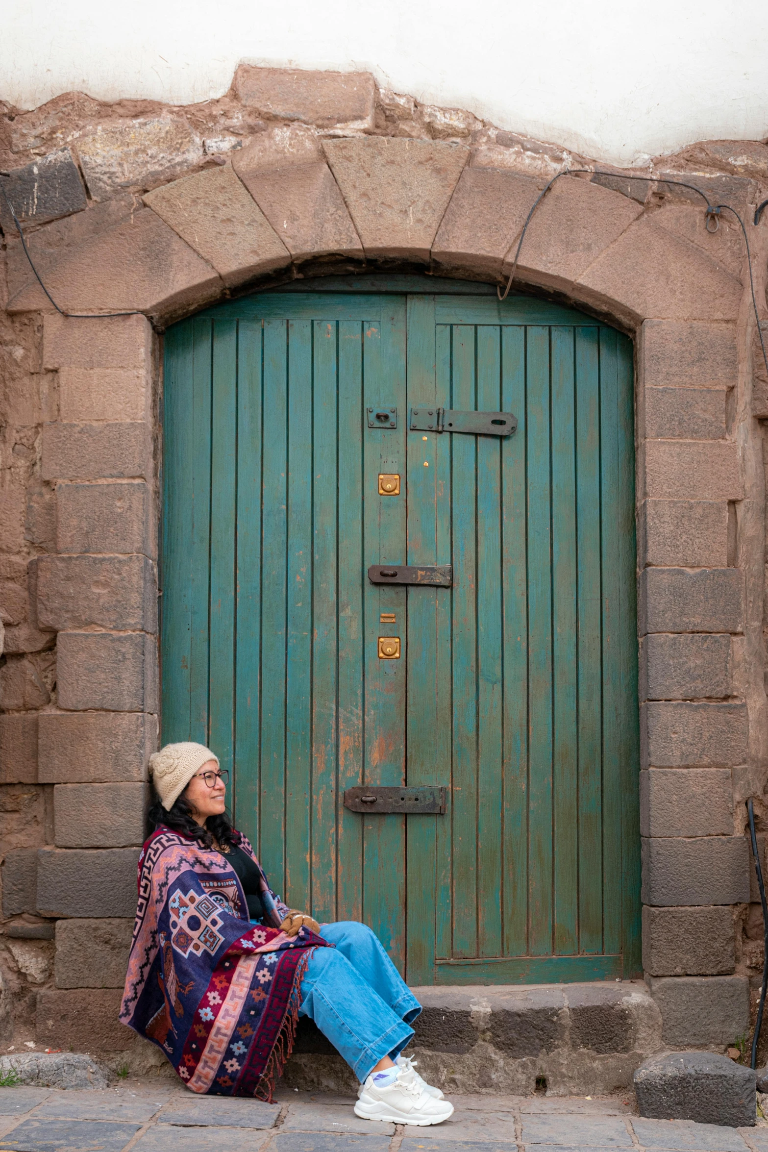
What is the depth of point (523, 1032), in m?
3.63
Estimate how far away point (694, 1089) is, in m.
3.25
